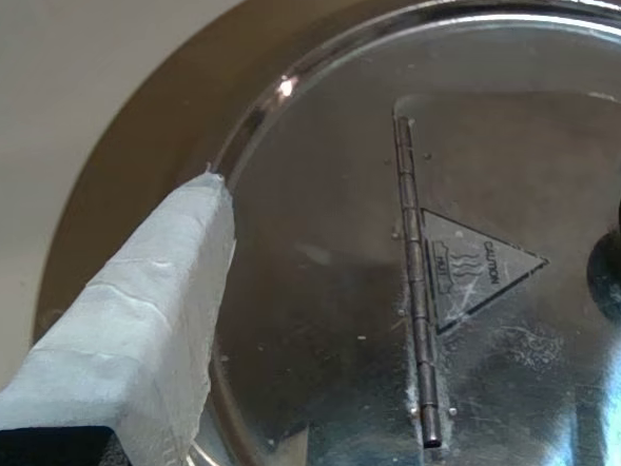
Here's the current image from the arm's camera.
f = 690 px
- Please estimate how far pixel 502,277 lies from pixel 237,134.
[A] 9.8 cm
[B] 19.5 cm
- A
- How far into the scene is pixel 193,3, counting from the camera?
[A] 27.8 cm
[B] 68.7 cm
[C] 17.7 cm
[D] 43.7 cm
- A
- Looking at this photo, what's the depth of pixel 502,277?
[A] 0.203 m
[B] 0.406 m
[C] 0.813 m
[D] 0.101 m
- A
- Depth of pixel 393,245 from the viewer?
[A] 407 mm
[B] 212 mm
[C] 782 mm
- B
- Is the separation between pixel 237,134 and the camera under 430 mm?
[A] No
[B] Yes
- B
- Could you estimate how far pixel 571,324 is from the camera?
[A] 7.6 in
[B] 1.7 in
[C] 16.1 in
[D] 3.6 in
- A
